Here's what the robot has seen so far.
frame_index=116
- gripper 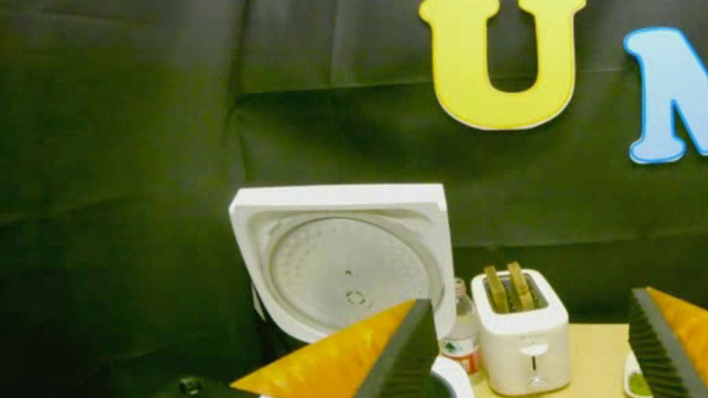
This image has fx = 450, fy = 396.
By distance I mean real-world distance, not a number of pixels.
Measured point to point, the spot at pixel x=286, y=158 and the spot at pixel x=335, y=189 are 62cm apart.
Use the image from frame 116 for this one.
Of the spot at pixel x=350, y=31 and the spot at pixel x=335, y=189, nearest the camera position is the spot at pixel x=335, y=189.
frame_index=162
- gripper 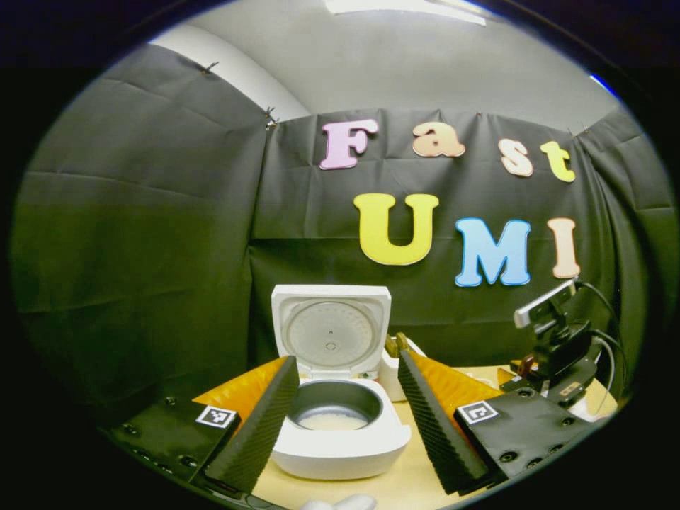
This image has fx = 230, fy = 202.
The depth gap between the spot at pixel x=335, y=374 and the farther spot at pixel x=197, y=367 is 20cm.
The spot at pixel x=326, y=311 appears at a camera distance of 47cm.
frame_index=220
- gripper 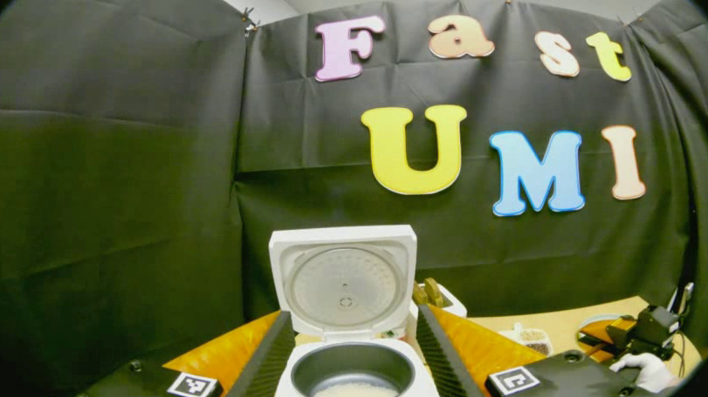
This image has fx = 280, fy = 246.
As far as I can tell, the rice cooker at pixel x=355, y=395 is 43cm from the camera.
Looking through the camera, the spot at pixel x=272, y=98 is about 105cm away.
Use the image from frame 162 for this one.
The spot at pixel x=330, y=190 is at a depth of 102cm.
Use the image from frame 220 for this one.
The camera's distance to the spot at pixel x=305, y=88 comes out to 102cm.
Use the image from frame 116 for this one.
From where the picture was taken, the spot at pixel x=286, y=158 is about 111cm away.
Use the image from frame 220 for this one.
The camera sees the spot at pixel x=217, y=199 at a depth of 95cm.
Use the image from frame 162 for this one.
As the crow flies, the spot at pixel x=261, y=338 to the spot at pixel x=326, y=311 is 77cm.
